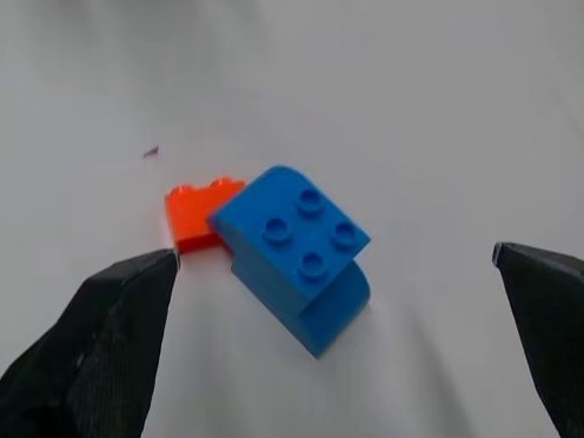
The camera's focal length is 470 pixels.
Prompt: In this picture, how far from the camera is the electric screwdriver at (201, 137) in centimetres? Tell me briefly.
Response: I can't spot any electric screwdriver.

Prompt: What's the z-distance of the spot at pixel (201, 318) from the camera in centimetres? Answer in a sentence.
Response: Seen from the camera, the spot at pixel (201, 318) lies at a depth of 17.1 cm.

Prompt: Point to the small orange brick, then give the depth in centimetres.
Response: (198, 216), 17.8 cm

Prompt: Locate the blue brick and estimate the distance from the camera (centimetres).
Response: (296, 252), 15.1 cm

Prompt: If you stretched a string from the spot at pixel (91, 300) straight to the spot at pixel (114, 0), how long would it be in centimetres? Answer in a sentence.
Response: In the real scene, the spot at pixel (91, 300) and the spot at pixel (114, 0) are separated by 20.7 cm, point to point.

